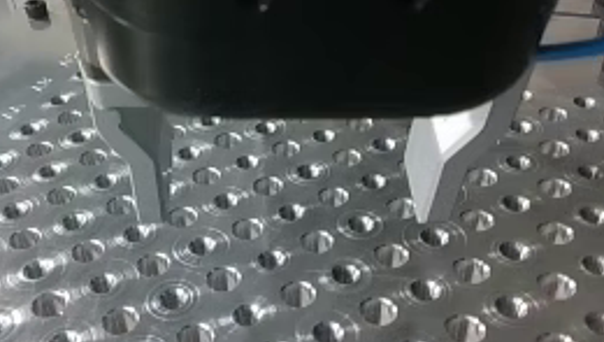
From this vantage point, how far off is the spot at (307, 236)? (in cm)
approximately 19.5 cm
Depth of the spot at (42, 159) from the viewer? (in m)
approximately 0.225 m
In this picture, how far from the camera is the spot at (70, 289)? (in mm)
approximately 179 mm
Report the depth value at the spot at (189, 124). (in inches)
approximately 9.4 in
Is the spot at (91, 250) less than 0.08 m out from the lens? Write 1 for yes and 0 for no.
0
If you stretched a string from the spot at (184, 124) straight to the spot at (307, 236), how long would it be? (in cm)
approximately 7.0 cm
